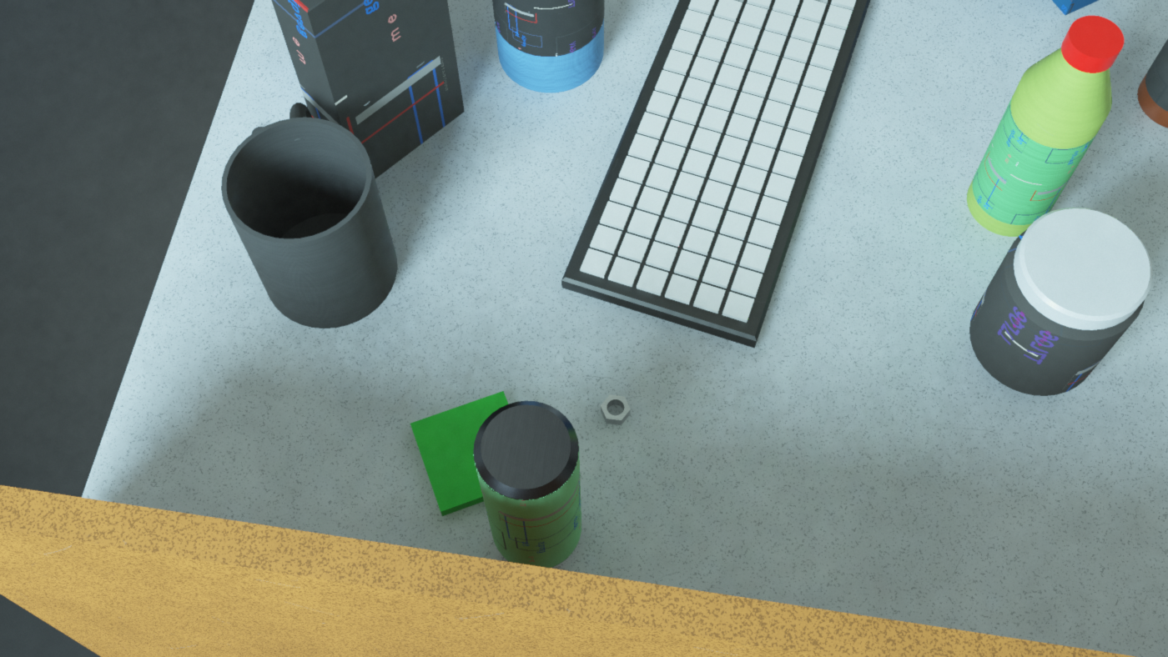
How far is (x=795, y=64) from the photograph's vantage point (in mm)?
886

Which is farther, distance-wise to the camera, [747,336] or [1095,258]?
[747,336]

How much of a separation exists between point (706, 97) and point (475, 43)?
173 millimetres

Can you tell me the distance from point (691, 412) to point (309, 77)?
1.025ft

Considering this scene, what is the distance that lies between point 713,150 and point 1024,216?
205 millimetres

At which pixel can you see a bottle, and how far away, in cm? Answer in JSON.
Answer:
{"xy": [1046, 129], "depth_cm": 74.0}

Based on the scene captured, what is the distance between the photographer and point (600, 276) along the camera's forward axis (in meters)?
0.814

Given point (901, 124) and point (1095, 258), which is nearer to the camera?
point (1095, 258)

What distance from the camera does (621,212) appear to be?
2.732 feet

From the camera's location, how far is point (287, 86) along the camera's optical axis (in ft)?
2.959

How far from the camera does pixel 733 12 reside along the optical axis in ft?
2.975

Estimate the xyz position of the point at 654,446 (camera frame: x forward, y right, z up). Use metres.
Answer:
(0.777, 0.043, -0.072)

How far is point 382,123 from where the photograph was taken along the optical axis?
82.7 cm

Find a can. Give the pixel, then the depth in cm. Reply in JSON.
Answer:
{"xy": [531, 482], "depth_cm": 62.6}

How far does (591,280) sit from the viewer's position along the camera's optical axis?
0.814m

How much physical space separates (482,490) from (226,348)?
242 millimetres

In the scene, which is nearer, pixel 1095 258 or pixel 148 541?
pixel 148 541

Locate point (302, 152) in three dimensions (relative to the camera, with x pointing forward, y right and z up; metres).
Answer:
(0.785, -0.174, 0.108)

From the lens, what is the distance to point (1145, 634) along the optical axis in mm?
724
